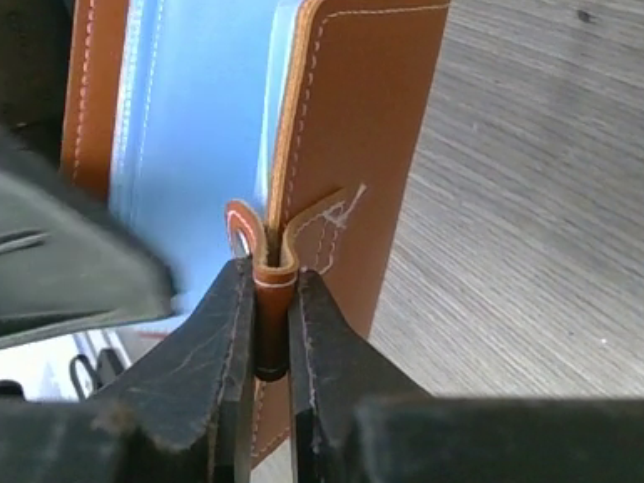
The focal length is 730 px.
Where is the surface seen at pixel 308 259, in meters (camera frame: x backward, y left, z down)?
(-0.147, 0.003, 0.004)

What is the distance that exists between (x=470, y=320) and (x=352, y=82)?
0.176 metres

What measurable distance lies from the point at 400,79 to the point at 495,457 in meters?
0.119

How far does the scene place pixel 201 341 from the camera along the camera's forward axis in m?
0.099

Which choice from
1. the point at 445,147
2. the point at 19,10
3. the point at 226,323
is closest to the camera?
the point at 226,323

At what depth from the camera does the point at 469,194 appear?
292mm

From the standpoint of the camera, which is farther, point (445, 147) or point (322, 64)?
point (445, 147)

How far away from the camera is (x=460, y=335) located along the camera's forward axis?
29.3cm

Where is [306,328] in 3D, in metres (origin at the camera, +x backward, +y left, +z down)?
(-0.105, 0.002, 0.012)

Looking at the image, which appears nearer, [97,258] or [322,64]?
[322,64]

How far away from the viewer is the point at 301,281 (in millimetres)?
127

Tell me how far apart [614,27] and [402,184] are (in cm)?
12.5

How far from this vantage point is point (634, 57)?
235 mm

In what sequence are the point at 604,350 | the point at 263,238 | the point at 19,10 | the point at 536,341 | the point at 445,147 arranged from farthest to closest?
the point at 445,147 → the point at 536,341 → the point at 604,350 → the point at 19,10 → the point at 263,238

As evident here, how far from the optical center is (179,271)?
158mm

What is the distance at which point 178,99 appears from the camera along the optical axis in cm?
15.1

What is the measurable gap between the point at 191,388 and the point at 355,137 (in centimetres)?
7.3

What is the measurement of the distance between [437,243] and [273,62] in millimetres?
180

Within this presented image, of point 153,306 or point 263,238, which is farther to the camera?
point 153,306

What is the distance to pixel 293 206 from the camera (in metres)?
0.135

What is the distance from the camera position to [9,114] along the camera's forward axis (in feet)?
0.665

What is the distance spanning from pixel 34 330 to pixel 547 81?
192 mm

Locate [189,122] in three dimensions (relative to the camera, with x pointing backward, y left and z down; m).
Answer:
(-0.152, 0.028, -0.025)
